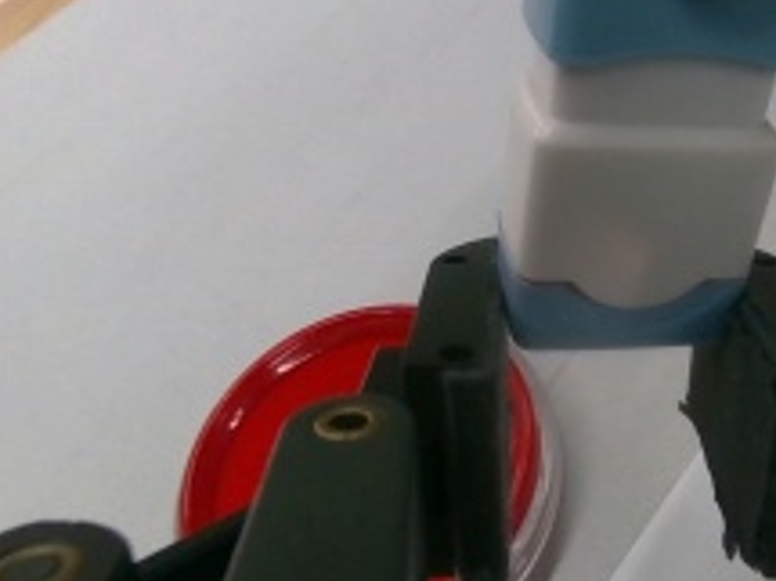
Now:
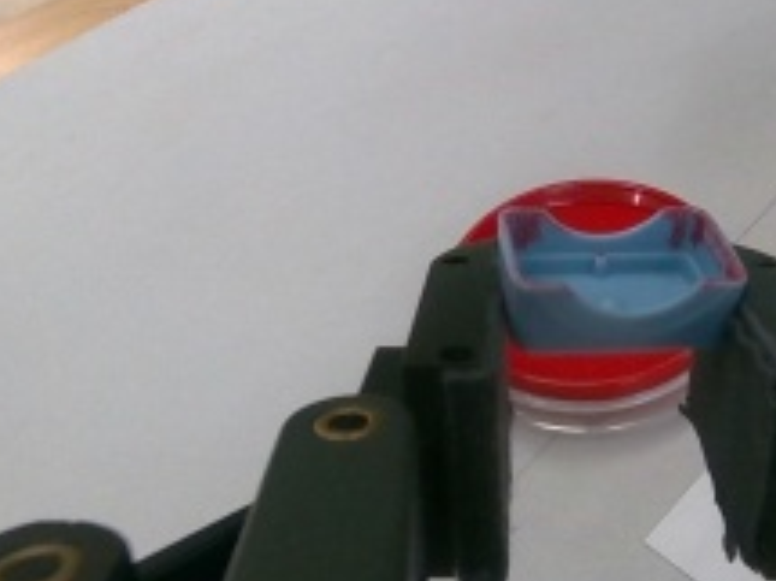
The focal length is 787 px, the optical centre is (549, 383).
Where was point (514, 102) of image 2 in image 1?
[311, 182]
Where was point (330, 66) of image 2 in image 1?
[106, 159]
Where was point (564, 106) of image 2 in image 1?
[369, 180]
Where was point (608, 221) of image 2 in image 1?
hidden
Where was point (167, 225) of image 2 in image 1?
out of view
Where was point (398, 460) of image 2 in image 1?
on the gripper
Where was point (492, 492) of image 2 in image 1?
on the gripper
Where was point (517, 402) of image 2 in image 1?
out of view
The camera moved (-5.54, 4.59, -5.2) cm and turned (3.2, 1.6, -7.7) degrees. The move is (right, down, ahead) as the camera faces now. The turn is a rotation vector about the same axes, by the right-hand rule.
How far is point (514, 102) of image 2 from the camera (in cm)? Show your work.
Same point in image 1: (311, 182)
Lens distortion: small
Corrected for the turn = (311, 182) rotated by (-3.2, -1.6, 7.7) degrees = (316, 195)
Parallax in x = 316 - 514 = -198 px
Pixels from centre = 316 - 549 = -233 px
Depth = (focal length * move right - pixels from centre * move ahead) / parallax = (787 * (-5.54) - (-233) * (-5.2)) / (-198) = (-4359.98 - 1211.6) / (-198) = -5571.58 / (-198) = 28.1 cm
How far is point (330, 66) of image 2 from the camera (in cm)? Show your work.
Same point in image 1: (106, 159)
Lens distortion: small
Corrected for the turn = (106, 159) rotated by (-3.2, -1.6, 7.7) degrees = (116, 144)
Parallax in x = 116 - 330 = -214 px
Pixels from centre = 116 - 549 = -433 px
Depth = (focal length * move right - pixels from centre * move ahead) / parallax = (787 * (-5.54) - (-433) * (-5.2)) / (-214) = (-4359.98 - 2251.6) / (-214) = -6611.58 / (-214) = 30.9 cm
